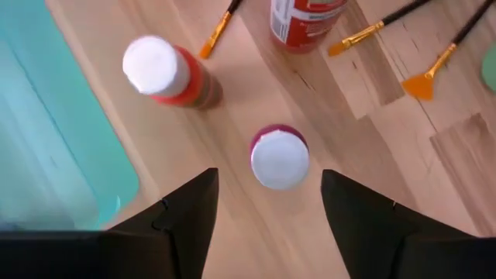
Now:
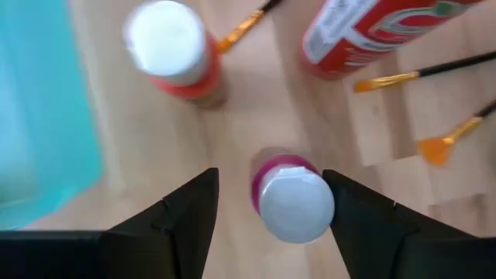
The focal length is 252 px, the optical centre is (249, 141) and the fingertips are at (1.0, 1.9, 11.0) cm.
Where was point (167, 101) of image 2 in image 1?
[172, 111]
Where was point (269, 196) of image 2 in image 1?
[256, 158]
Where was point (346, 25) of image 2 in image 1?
[289, 7]
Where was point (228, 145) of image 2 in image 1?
[233, 133]
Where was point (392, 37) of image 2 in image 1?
[327, 6]
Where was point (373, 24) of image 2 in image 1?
[307, 1]
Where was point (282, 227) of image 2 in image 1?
[269, 177]
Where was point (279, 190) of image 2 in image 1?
[262, 151]
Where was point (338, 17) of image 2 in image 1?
[282, 1]
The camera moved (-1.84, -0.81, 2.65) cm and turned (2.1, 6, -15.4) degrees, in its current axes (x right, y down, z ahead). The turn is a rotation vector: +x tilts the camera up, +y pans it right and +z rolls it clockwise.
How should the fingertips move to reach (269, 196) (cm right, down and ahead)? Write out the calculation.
In image 1: (256, 158)
Lens distortion: small
Without the rotation = (256, 158) rotated by (-2.1, -6, 15.4) degrees = (224, 165)
Shift in x = 224 − 269 = -45 px
Pixels from centre = 224 − 249 = -25 px
Depth = (focal length × move right − pixels from centre × move ahead) / shift = (252 × (-1.84) − (-25) × 2.65) / (-45) = (-463.68 − (-66.25)) / (-45) = -397.43 / (-45) = 8.8 cm
Right of the camera = (x − centre x) × depth / focal length = (269 − 249) × 8.8 / 252 = 0.7 cm
Down from the camera = (y − centre y) × depth / focal length = (196 − 141) × 8.8 / 252 = 1.9 cm
Offset = (right, down, depth) − fingertips = (0.7, 1.9, 8.8) − (1.0, 1.9, 11.0) = (-0.3, 0.0, -2.2) cm
Between the fingers? yes
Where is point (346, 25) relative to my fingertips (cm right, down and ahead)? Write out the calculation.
In image 1: (289, 7)
Lens distortion: small
Without the rotation = (289, 7) rotated by (-2.1, -6, 15.4) degrees = (294, 32)
Shift in x = 294 − 346 = -52 px
Pixels from centre = 294 − 249 = 45 px
Depth = (focal length × move right − pixels from centre × move ahead) / shift = (252 × (-1.84) − 45 × 2.65) / (-52) = (-463.68 − 119.25) / (-52) = -582.93 / (-52) = 11.2 cm
Right of the camera = (x − centre x) × depth / focal length = (346 − 249) × 11.2 / 252 = 4.3 cm
Down from the camera = (y − centre y) × depth / focal length = (25 − 141) × 11.2 / 252 = -5.2 cm
Offset = (right, down, depth) − fingertips = (4.3, -5.2, 11.2) − (1.0, 1.9, 11.0) = (3.3, -7.1, 0.2) cm
Between the fingers? no
